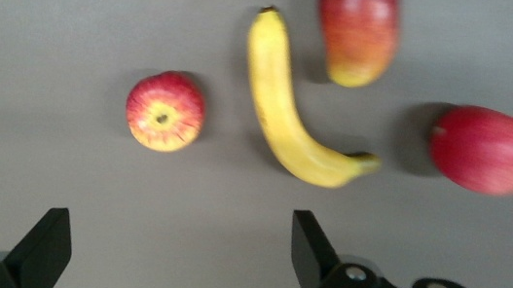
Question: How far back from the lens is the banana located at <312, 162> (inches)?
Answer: Approximately 14.0 inches.

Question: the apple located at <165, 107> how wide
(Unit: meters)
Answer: About 0.069 meters.

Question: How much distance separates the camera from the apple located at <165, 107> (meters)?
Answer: Somewhere near 0.327 meters.

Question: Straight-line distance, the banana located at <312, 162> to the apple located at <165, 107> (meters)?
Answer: Close to 0.148 meters.

